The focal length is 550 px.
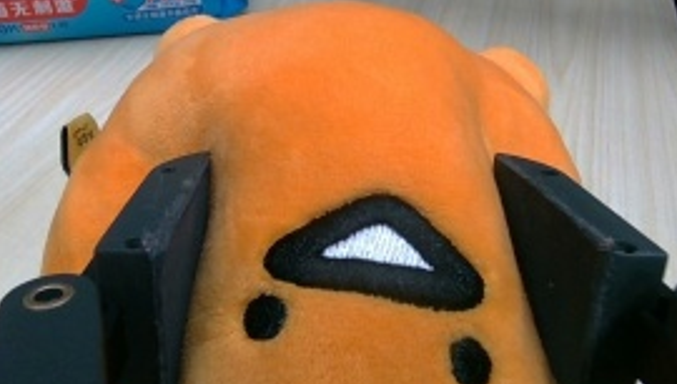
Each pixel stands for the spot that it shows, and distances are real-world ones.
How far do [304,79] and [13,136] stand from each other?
18.4cm

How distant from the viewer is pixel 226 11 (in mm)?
275

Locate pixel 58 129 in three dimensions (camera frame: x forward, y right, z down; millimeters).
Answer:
(222, -119, -26)

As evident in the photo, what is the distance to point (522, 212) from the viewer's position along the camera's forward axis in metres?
0.088

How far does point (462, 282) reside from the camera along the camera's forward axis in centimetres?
8.1

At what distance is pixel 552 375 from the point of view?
81 millimetres

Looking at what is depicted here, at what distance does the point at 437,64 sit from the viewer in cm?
9.3

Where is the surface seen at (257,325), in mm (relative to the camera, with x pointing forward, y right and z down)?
(82, -12, 20)

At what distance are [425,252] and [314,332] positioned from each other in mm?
20

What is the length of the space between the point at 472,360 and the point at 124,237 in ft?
0.169

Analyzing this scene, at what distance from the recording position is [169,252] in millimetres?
71

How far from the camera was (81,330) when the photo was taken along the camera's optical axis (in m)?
0.060

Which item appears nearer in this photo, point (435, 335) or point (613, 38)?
point (435, 335)

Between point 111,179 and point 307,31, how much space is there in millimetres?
44

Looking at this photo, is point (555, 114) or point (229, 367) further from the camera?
point (555, 114)

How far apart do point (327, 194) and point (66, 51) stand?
0.232m

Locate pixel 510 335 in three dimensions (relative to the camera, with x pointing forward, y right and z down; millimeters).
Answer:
(81, 24, 20)

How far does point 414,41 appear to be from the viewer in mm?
93

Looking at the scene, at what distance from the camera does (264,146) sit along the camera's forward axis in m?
0.085

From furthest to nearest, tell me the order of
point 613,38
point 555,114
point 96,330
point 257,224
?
point 613,38, point 555,114, point 257,224, point 96,330

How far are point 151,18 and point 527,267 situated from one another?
0.236 metres

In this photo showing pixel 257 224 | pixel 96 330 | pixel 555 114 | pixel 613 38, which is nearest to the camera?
pixel 96 330

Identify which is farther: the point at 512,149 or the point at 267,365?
the point at 512,149
